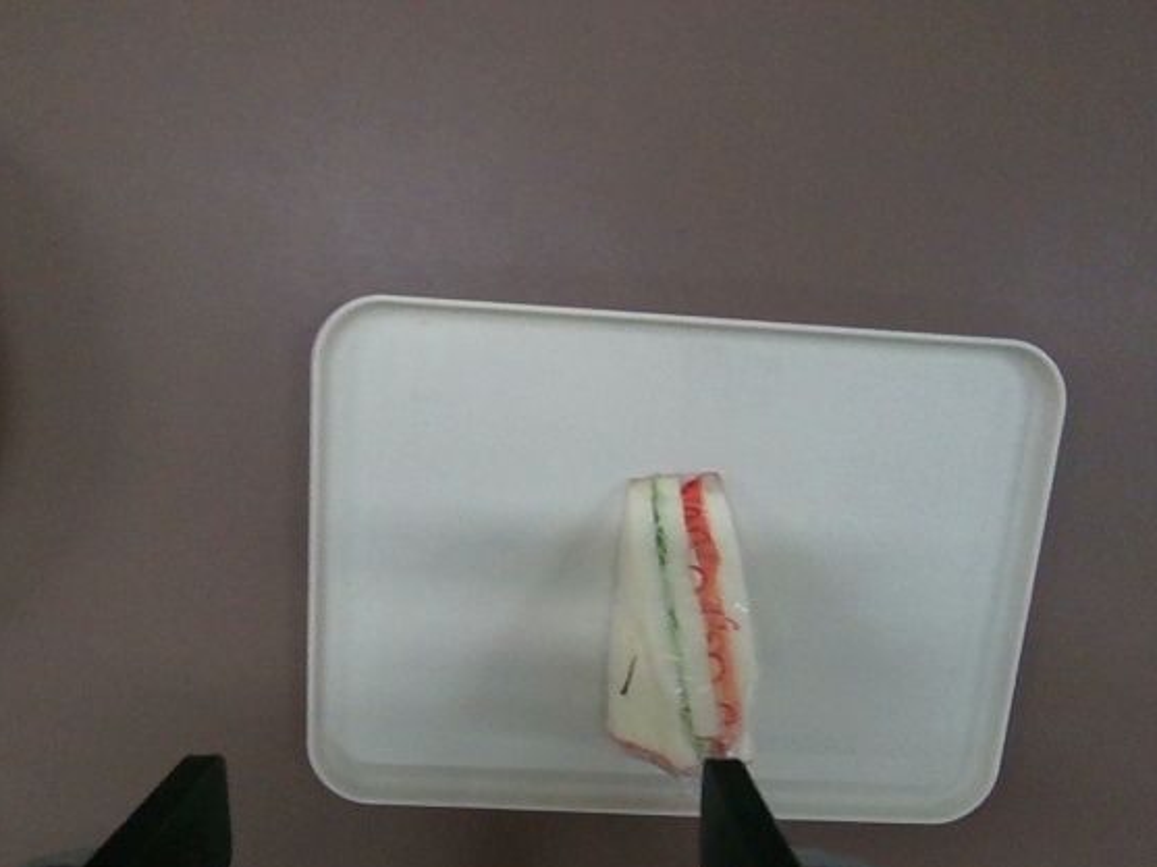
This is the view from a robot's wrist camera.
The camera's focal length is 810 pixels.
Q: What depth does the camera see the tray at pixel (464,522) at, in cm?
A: Roughly 41.7 cm from the viewpoint.
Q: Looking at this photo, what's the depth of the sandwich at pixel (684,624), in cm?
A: Close to 37.5 cm.
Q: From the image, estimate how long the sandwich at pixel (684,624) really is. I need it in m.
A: I'd guess 0.145 m.
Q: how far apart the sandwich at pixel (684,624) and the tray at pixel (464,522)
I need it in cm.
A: It comes to 12.3 cm.
